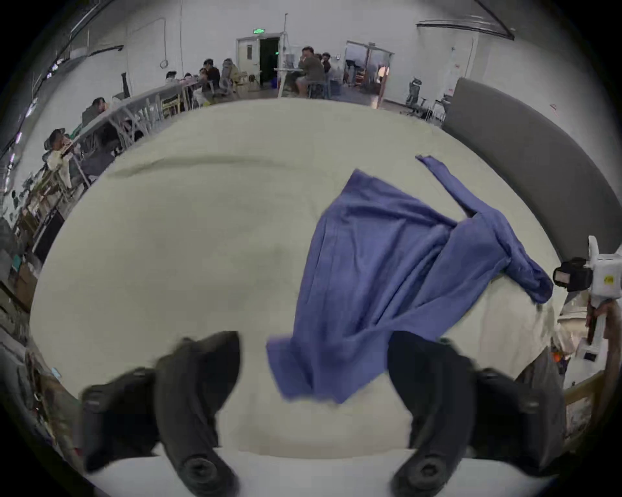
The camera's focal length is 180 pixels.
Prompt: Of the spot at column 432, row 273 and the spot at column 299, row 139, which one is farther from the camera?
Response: spot at column 299, row 139

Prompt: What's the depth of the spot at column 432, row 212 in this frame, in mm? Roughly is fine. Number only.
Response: 276

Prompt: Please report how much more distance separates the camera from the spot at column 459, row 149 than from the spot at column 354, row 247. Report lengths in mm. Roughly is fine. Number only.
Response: 480

